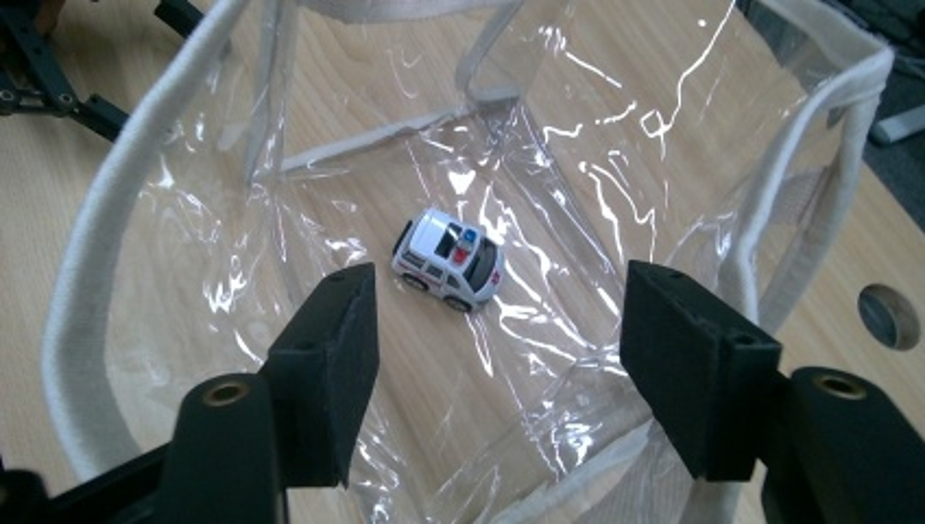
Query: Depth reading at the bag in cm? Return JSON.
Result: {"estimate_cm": 35.2}
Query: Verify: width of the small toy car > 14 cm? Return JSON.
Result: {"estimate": false}
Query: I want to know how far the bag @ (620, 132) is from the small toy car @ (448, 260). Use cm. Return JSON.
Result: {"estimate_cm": 18.8}
